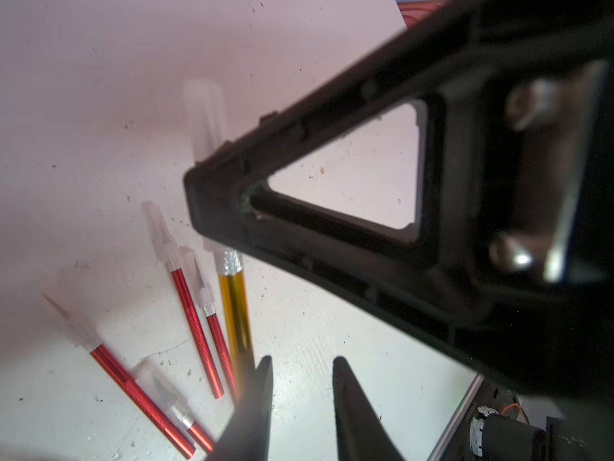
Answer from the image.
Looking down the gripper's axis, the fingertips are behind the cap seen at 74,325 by 5.5 centimeters.
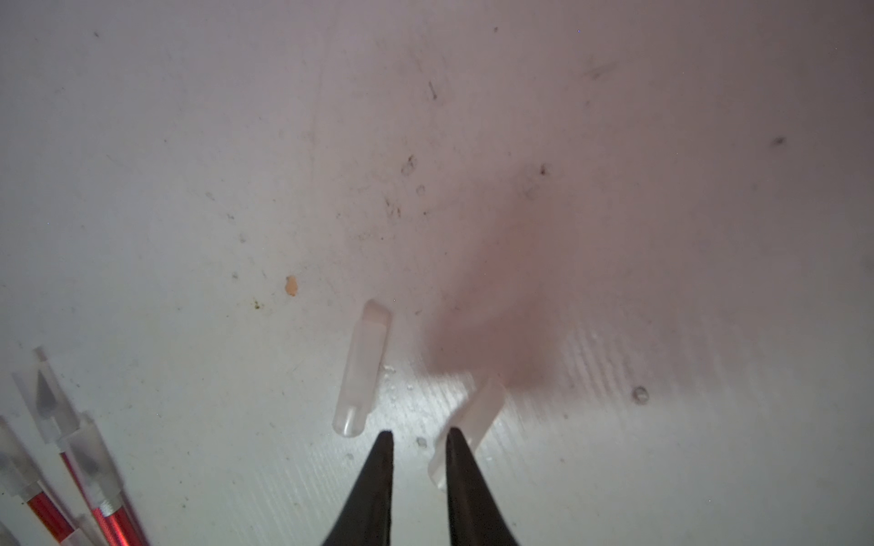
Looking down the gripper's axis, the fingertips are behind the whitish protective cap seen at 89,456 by 4.6 centimeters.
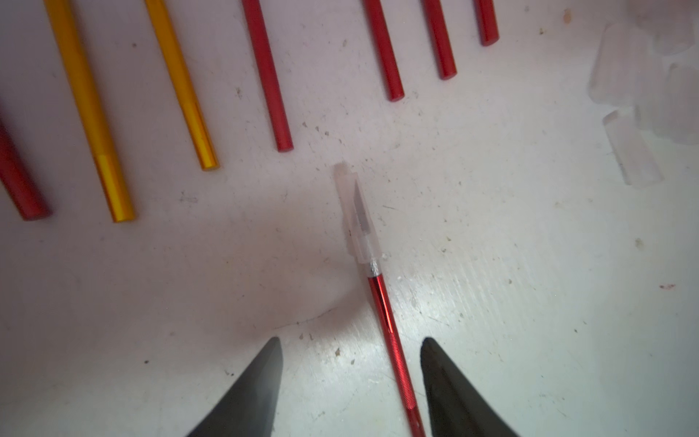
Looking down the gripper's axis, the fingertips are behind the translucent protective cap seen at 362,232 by 4.2 centimeters.
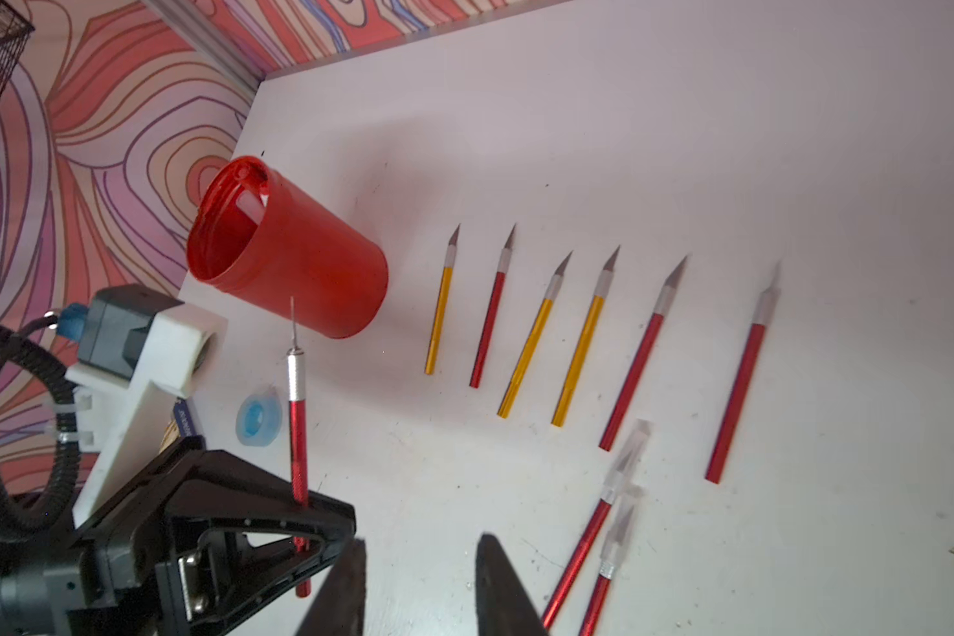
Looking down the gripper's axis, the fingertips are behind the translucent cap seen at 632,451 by 15.4 centimeters.
